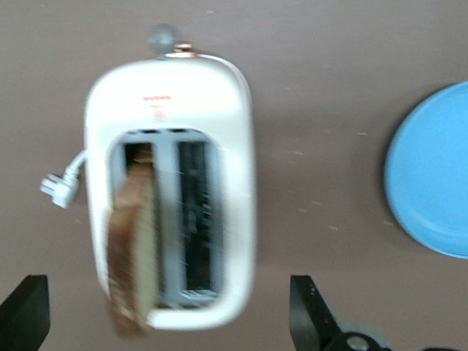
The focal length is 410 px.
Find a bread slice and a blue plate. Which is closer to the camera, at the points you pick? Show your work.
Bread slice: at (133, 237), depth ≈ 25.3 cm
Blue plate: at (459, 156), depth ≈ 44.4 cm
Depths: 25.3 < 44.4
Closer to the camera: bread slice
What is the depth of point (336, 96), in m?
0.453
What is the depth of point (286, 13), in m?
0.443
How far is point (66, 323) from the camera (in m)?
0.533
